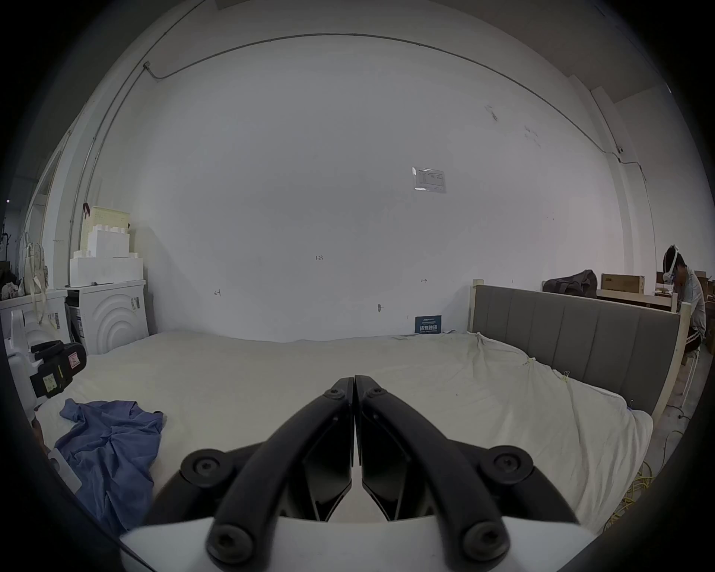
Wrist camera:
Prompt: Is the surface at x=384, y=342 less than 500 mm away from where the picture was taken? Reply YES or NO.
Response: NO

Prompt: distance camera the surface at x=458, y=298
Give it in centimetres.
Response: 124.6 cm

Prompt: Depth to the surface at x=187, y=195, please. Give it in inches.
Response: 40.8 in

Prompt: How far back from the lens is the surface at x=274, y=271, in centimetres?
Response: 113.5 cm

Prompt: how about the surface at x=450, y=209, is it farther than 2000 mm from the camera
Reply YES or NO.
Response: NO

